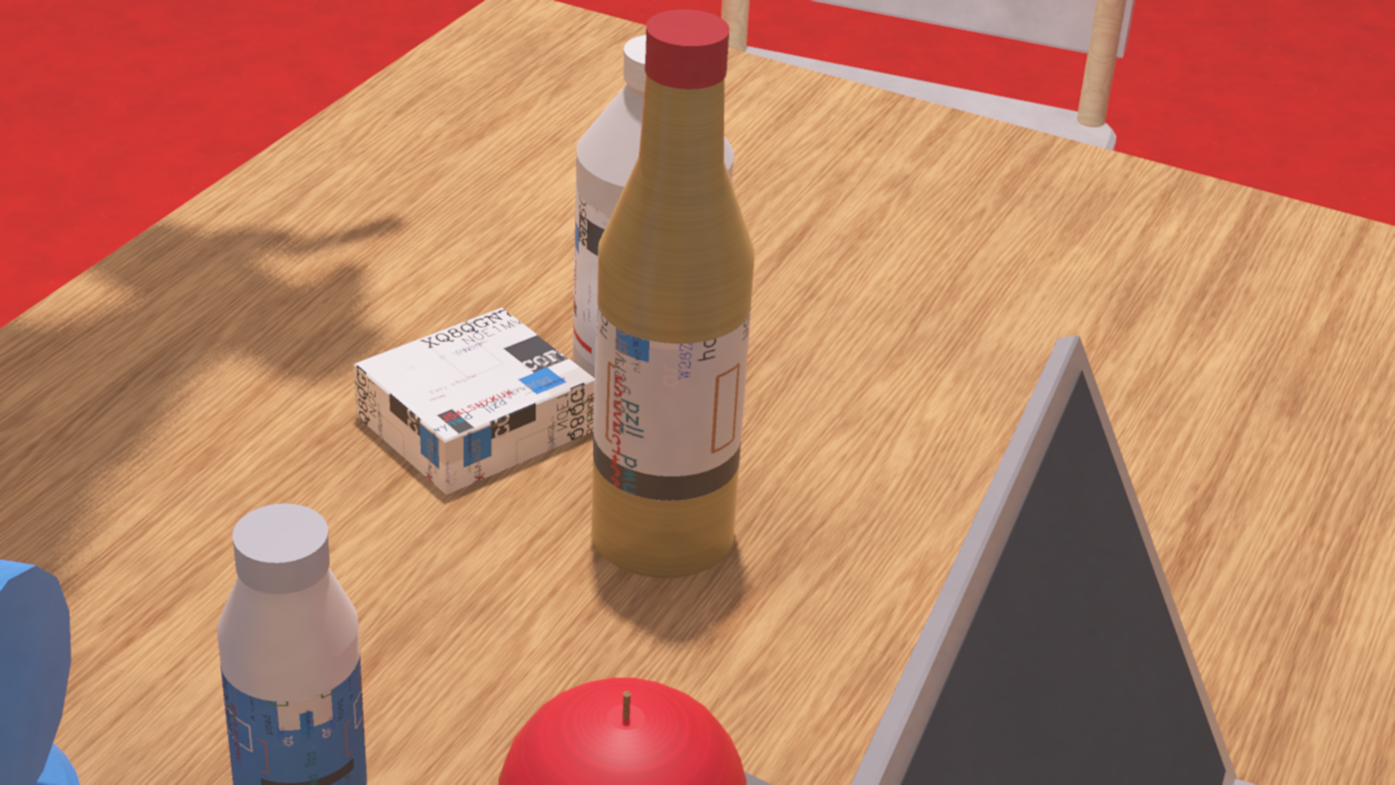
**Question:** How far does the camera sit from the box at (474, 399) in centimeters?
**Answer:** I'd say 92 centimeters.

**Question:** What is the true 3D distance from the bottle at (673, 321) to the box at (474, 399) in centimeters?
**Answer:** I get 15 centimeters.

**Question:** Range to the bottle at (673, 321) in centimeters?
**Answer:** The bottle at (673, 321) sits about 80 centimeters away.

**Question:** The point at (948, 215) is how far from the camera in centimeters?
**Answer:** It's about 113 centimeters away.

**Question:** camera to the point at (356, 385) distance pls
Give it in centimeters.
**Answer:** Roughly 94 centimeters.

**Question:** what depth is the point at (563, 100) at
Give it in centimeters.
**Answer:** I'd say 121 centimeters.

**Question:** Estimate how far from the lens the point at (484, 284) is. Give it in centimeters.
**Answer:** The camera is 105 centimeters from the point at (484, 284).

**Question:** In the actual world, the point at (1297, 354) is how far from the point at (948, 215) in centimeters?
**Answer:** ~20 centimeters

